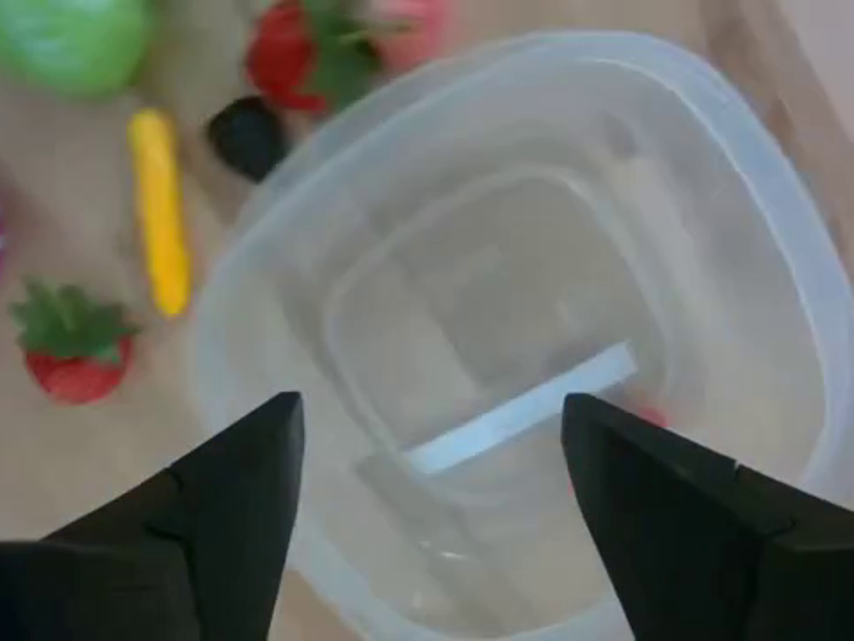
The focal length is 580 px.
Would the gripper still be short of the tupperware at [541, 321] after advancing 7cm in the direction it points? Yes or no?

yes

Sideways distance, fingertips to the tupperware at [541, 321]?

right 4.2cm

